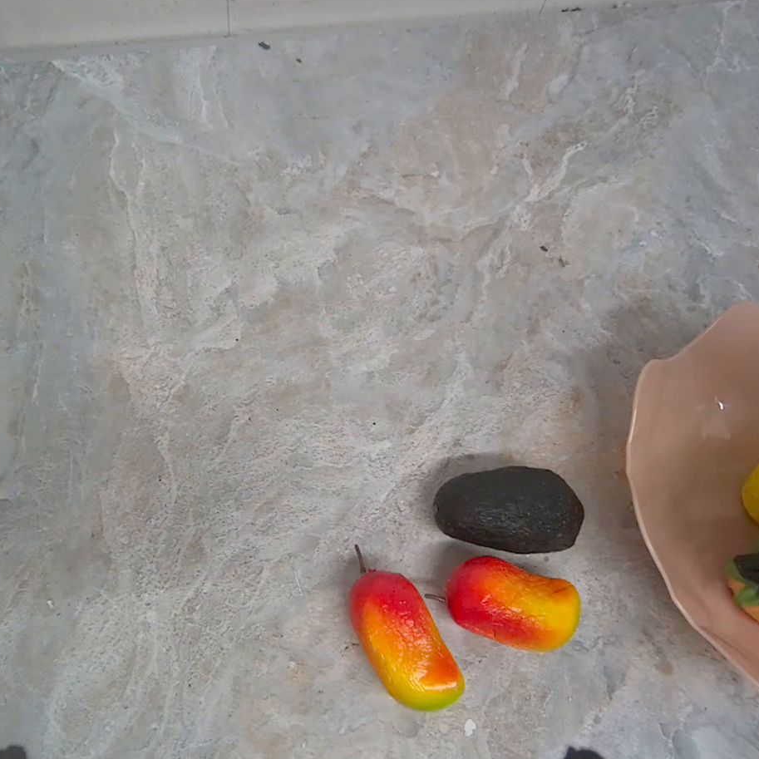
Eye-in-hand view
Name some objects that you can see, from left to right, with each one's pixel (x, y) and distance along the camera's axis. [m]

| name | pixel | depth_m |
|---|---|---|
| red yellow mango | [396, 629] | 0.321 |
| red yellow mango | [492, 598] | 0.336 |
| dark avocado | [515, 510] | 0.352 |

